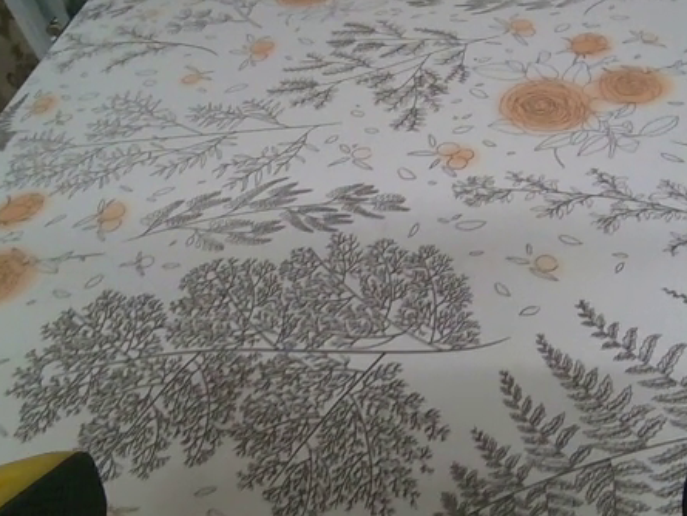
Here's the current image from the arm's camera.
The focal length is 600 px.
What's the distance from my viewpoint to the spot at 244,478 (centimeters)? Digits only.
17.3
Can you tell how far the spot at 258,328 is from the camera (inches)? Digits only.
8.2
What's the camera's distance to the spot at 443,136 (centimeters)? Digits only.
25.9
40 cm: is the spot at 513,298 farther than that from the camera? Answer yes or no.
no
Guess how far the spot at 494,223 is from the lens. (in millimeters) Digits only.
222
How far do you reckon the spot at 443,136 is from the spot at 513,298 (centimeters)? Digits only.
9.1
